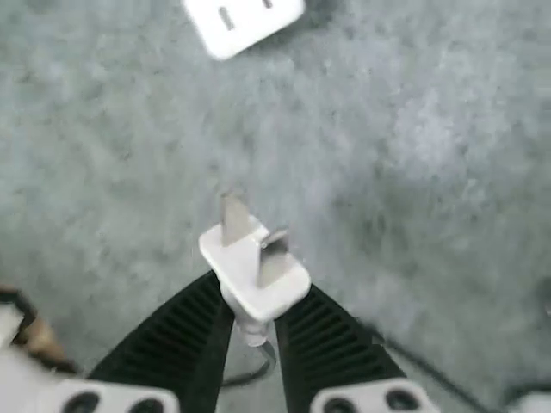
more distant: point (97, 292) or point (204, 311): point (97, 292)
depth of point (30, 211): 171 millimeters
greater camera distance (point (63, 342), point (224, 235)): point (63, 342)
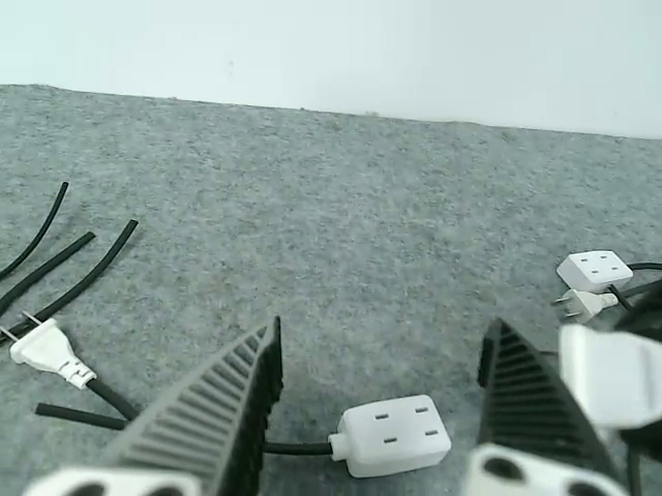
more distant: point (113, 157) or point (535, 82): point (535, 82)
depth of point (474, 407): 262 millimeters
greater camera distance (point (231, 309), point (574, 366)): point (231, 309)
